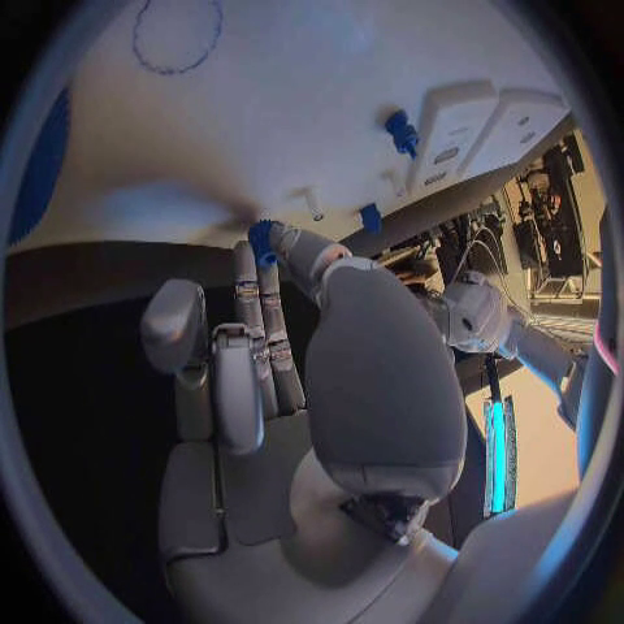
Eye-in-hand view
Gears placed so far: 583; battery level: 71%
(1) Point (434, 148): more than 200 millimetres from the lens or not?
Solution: No.
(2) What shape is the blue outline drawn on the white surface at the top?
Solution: Roughly a circle
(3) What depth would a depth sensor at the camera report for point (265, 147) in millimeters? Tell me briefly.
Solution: 66 millimetres.
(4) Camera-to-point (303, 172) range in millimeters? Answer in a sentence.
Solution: It's roughly 92 millimetres from the lens.
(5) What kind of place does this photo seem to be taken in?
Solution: It looks like an indoor workspace with a white work surface and equipment in the background.
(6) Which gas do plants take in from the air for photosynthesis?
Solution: Carbon dioxide
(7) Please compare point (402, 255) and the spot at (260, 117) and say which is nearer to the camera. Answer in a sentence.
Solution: Pretty sure it's the spot at (260, 117).
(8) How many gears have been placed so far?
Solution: 583 gears
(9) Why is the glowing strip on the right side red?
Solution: The glowing strip isn't red; it is bright cyan.
